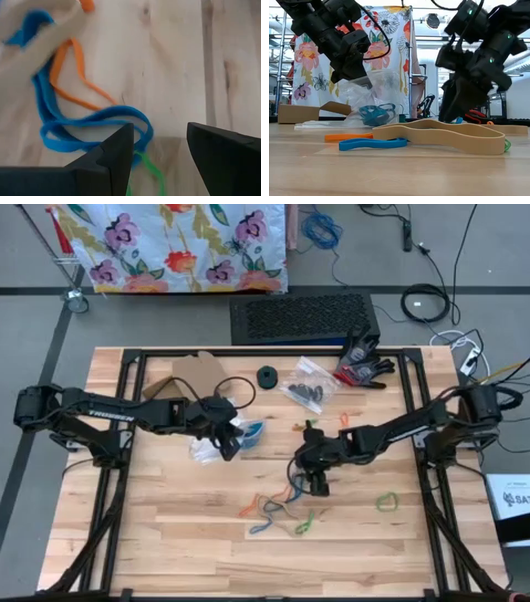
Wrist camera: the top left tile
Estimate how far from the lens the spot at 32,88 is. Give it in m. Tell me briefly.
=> Looking through the camera, the spot at 32,88 is about 0.145 meters away.
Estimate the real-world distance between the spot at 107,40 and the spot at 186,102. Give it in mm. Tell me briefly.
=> Measured point to point, the spot at 107,40 and the spot at 186,102 are 86 millimeters apart.
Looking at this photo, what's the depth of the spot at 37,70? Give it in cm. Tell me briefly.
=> Looking through the camera, the spot at 37,70 is about 14.3 centimeters away.
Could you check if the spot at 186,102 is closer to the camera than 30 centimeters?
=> yes
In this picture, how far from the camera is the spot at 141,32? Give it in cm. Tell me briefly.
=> Seen from the camera, the spot at 141,32 lies at a depth of 15.4 centimeters.
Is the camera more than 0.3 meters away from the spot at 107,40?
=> no
